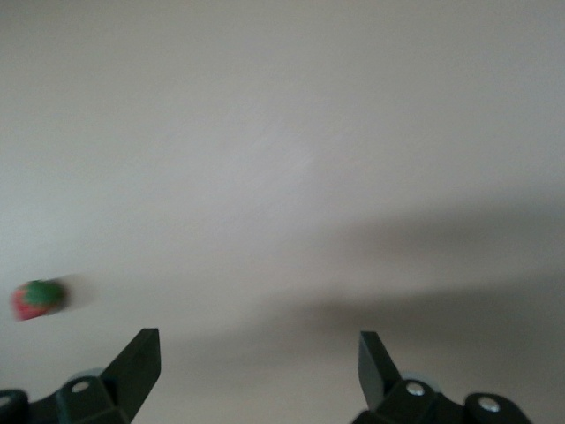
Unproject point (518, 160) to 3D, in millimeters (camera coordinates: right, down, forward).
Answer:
(150, -34, 217)

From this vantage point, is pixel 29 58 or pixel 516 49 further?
pixel 29 58

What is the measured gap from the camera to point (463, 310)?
0.758ft

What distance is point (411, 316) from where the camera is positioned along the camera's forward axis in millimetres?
239

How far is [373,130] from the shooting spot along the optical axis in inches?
9.28

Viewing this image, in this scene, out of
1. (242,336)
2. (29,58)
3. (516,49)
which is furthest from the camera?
(29,58)

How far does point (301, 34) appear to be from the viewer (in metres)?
0.242

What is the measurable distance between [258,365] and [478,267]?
17.7cm

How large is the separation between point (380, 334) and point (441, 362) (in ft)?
0.147

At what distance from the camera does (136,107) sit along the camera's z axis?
27.7 centimetres

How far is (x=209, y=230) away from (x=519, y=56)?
241 millimetres

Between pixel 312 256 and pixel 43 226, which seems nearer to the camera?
pixel 312 256

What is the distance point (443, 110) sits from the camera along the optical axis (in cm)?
22.5

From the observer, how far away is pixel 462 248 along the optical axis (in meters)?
0.228

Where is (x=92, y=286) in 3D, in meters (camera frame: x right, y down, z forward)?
(-0.170, 0.065, 0.299)

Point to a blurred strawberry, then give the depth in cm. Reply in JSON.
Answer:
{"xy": [38, 298], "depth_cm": 29.6}

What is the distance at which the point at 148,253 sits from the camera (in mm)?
283

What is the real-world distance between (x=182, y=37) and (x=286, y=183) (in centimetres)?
14.1
